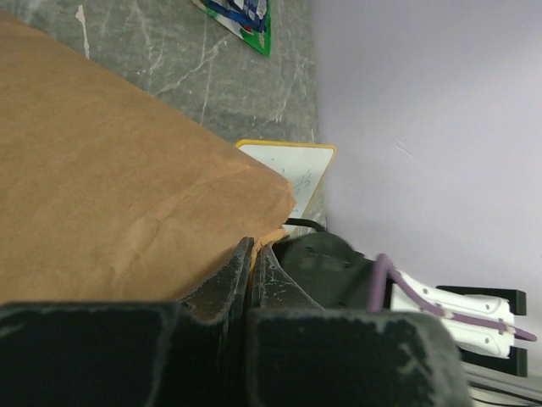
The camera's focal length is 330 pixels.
From where this photo was taken, how far away is pixel <174, 97>? Report lengths in centimetres. -> 52.1
From the camera's point of view, is pixel <219, 298> or pixel <215, 233> farther away? -> pixel <215, 233>
Give me the direct distance from pixel <219, 298> to pixel <215, 233>. Report lengths in centimetres. -> 7.9
Pixel <373, 78> and pixel <467, 310>: distance? Report lengths in centimetres. -> 66.8
Quick one: pixel <509, 346> or pixel <373, 78>, which is farther out from the camera? -> pixel <373, 78>
Tell me the distance between the camera and pixel <467, 310>. Report lengths in centimetres. -> 32.9
How far away from the viewer does pixel <24, 245> sit? Report lengths in centimetres. -> 15.3
how far away is pixel <509, 346> from pixel <174, 97>
Report lengths in centimetres. -> 54.0
